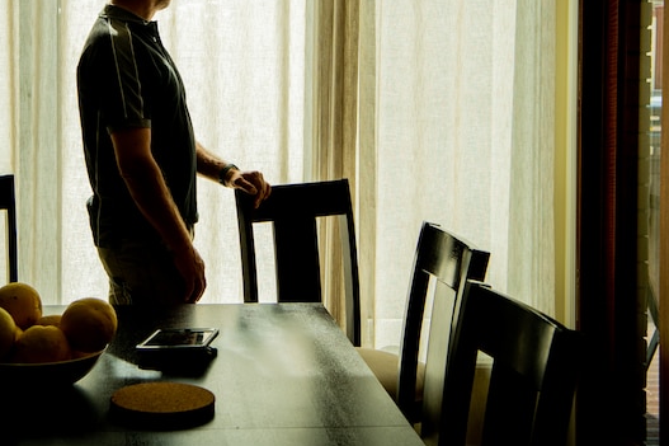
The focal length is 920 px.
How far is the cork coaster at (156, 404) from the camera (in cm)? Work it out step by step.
Edges: (109, 404), (215, 404)
Physical size: about 17.2 cm
Size in pixels = 215 - 109 = 106 px
Depth = focal length * physical size / size in pixels = 920 * 17.2 / 106 = 149.3 cm
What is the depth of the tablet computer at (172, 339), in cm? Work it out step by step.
Edges: (141, 341), (216, 339)
Physical size: about 14.8 cm
Size in pixels = sqrt((216 - 141)^2 + (341 - 339)^2) = 75 px
Depth = focal length * physical size / size in pixels = 920 * 14.8 / 75 = 181.5 cm
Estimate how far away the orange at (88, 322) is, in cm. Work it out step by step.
Edges: (59, 324), (117, 324)
Physical size: about 9.9 cm
Size in pixels = 117 - 59 = 58 px
Depth = focal length * physical size / size in pixels = 920 * 9.9 / 58 = 157.0 cm
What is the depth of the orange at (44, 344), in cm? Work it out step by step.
Edges: (10, 357), (70, 352)
Physical size: about 10.0 cm
Size in pixels = sqrt((70 - 10)^2 + (357 - 352)^2) = 60 px
Depth = focal length * physical size / size in pixels = 920 * 10.0 / 60 = 153.3 cm
